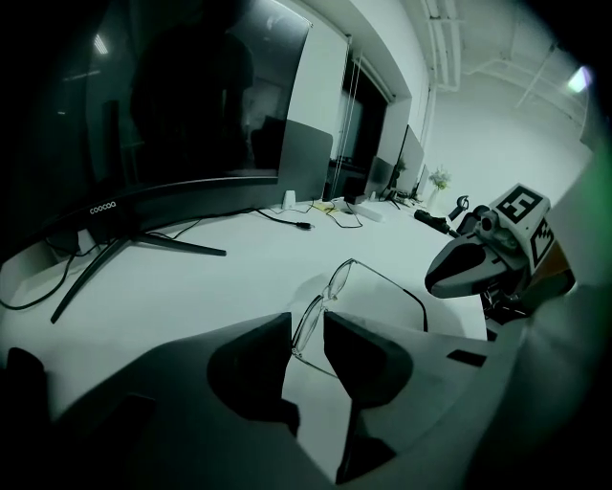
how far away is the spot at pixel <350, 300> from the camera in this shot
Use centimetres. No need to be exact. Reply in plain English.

Close to 20cm.

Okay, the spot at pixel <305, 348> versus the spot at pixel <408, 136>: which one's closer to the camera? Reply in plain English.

The spot at pixel <305, 348>, it seems.

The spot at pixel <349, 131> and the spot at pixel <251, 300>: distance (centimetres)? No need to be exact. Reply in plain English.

Roughly 145cm.

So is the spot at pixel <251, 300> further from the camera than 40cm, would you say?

No

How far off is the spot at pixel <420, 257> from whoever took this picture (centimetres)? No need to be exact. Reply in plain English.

That's 34cm.

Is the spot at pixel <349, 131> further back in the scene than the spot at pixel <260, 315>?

Yes

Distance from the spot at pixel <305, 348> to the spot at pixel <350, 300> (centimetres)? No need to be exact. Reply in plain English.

They're about 10cm apart.

